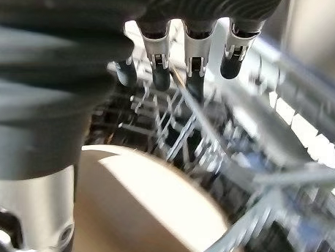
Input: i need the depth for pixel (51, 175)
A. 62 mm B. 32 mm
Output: A.
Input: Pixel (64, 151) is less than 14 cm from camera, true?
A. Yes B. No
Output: A.
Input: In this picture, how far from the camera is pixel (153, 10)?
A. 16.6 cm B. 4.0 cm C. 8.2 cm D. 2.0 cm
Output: C.
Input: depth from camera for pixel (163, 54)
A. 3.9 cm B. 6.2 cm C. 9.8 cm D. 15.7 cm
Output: D.
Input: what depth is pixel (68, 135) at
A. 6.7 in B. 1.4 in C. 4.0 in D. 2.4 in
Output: D.
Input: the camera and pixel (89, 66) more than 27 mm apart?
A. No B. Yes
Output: B.
